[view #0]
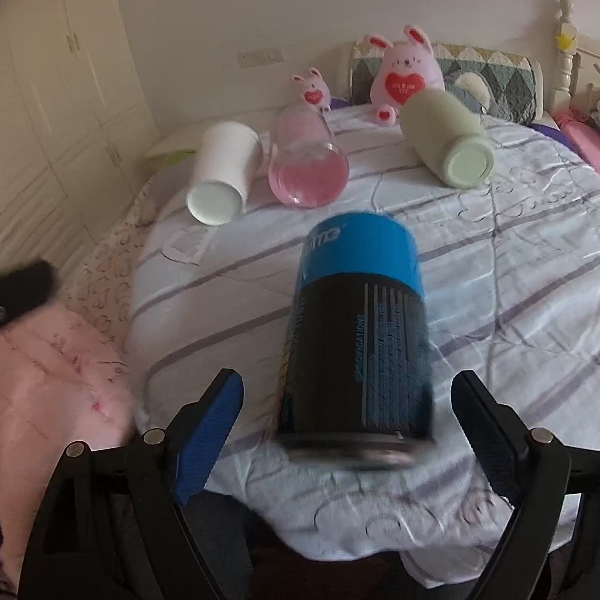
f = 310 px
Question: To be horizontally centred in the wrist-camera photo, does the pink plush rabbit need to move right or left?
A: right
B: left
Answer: B

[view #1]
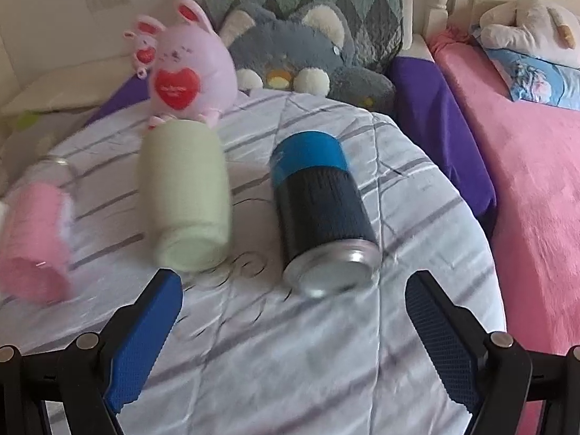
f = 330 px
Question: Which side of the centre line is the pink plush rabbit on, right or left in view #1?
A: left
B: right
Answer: A

